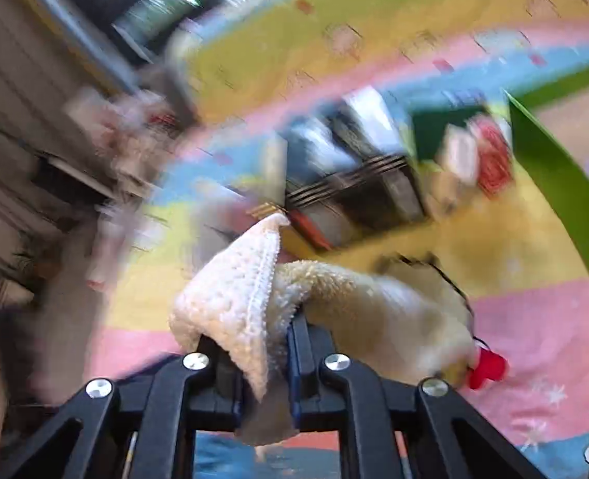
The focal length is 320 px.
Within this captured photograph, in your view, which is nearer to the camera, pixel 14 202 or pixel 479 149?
pixel 479 149

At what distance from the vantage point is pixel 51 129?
45.57 inches

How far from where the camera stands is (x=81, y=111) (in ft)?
3.040

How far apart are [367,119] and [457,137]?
0.083 metres

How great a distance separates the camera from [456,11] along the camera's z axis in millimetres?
424

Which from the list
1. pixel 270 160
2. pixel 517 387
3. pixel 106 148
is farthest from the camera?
pixel 106 148

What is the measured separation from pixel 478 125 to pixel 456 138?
0.104ft

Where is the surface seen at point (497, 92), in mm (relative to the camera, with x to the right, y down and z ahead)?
(273, -186, 325)

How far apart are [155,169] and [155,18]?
865 millimetres

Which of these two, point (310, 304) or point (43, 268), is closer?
point (310, 304)

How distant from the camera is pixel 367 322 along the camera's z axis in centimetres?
13.9

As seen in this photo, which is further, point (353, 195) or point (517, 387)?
point (353, 195)

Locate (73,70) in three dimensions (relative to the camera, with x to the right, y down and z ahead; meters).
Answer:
(-0.904, -0.691, 0.944)

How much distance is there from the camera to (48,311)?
5.142ft

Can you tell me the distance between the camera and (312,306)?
12.6 cm

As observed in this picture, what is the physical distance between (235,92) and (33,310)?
2069mm

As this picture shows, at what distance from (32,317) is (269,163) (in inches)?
88.00

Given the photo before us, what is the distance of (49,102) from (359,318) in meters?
1.594

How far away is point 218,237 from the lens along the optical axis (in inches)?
13.85

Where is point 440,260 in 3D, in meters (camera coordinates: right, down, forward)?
(0.130, 0.020, 0.263)

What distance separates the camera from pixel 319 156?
27.5cm

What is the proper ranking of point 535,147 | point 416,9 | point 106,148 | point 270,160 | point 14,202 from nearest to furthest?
1. point 535,147
2. point 270,160
3. point 416,9
4. point 106,148
5. point 14,202

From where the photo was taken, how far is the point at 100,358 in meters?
0.397
